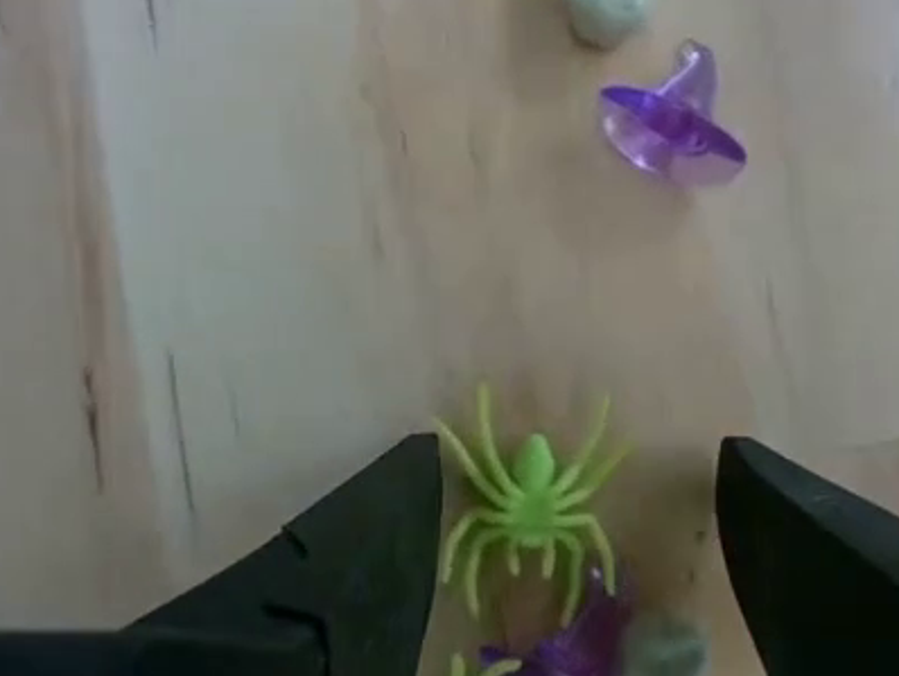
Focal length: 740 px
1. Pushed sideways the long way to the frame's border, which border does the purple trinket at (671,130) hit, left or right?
left
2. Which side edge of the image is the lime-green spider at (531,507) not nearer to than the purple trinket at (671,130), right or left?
right
